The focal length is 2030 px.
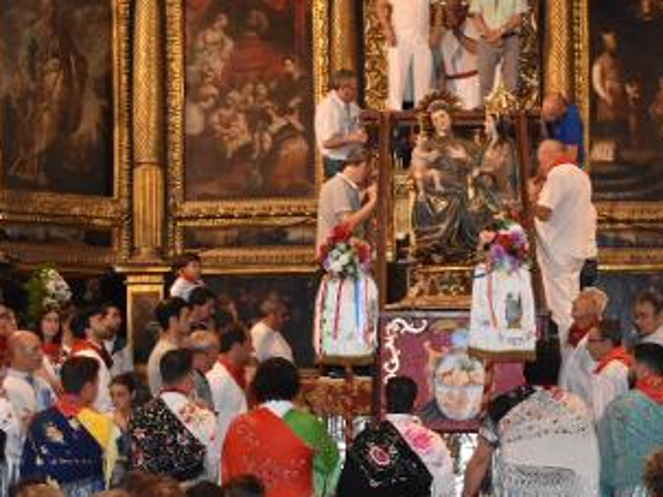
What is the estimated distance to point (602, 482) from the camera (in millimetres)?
13101

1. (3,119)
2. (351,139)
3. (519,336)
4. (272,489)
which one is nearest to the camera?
(272,489)

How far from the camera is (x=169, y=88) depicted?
24.2m

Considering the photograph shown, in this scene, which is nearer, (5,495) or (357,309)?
(5,495)

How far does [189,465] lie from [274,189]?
1213 cm

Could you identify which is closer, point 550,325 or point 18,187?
point 550,325

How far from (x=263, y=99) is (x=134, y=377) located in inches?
404

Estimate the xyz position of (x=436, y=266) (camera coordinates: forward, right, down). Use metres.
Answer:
(17.42, 0.90, 0.15)

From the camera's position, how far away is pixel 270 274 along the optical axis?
931 inches

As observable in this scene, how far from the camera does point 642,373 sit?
41.9 ft

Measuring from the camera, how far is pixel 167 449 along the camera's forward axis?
11950mm

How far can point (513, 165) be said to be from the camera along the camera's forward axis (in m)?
18.3

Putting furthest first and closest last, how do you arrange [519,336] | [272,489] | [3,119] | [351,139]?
1. [3,119]
2. [351,139]
3. [519,336]
4. [272,489]

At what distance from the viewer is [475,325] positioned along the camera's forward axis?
15.2m

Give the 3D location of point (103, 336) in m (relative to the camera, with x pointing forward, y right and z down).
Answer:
(16.79, -1.88, 0.72)

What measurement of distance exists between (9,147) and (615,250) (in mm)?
7025

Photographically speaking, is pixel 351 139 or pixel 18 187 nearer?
pixel 351 139

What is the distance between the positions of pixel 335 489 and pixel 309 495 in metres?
0.18

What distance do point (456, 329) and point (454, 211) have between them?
1.27 metres

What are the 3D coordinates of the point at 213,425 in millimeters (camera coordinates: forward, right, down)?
(12272, -714, 1071)

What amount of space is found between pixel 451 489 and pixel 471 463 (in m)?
2.71

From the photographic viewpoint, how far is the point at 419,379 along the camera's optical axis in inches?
656

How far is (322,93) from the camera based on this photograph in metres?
23.9
